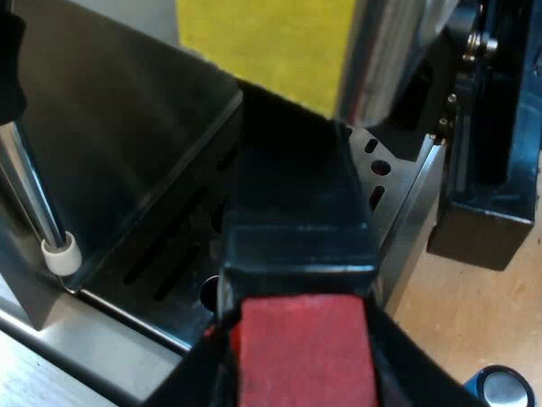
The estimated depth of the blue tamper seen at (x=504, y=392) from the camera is 0.218 meters.
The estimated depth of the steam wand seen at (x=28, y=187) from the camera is 0.186 meters.
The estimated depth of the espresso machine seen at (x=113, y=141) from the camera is 0.228 meters.
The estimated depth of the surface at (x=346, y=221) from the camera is 0.092 meters.
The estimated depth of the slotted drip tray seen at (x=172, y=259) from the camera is 0.257 meters.
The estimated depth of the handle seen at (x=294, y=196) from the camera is 0.095 meters.
